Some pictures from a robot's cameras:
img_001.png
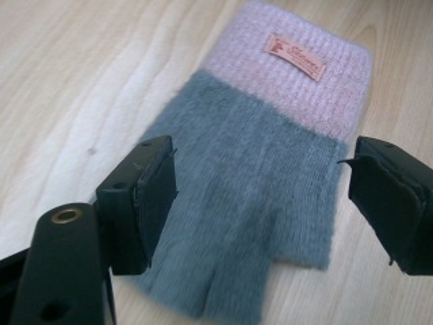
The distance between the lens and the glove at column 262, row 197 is 14.9 centimetres.
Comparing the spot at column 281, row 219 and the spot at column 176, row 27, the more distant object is the spot at column 176, row 27.
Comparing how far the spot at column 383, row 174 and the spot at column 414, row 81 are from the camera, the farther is the spot at column 414, row 81.
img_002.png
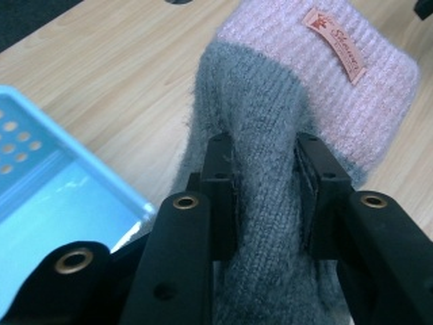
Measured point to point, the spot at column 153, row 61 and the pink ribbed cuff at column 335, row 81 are 29.1 centimetres apart.
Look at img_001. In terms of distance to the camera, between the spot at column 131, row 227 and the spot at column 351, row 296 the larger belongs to the spot at column 351, row 296.
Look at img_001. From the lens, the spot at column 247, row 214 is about 14.6 centimetres away.
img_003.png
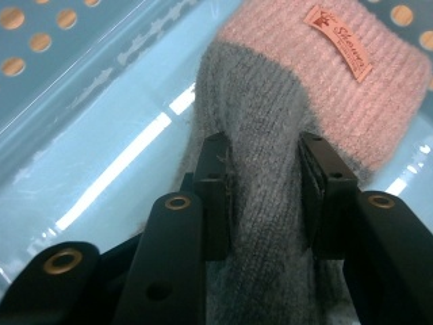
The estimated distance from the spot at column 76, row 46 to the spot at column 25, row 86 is 2.8 centimetres.
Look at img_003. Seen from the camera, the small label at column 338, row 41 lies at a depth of 11.2 centimetres.
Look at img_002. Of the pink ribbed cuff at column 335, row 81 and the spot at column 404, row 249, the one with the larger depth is the pink ribbed cuff at column 335, row 81.
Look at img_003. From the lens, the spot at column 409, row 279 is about 4.7 centimetres away.
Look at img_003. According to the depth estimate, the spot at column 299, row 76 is 9.8 centimetres from the camera.
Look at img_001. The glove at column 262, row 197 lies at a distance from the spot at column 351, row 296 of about 6.9 centimetres.
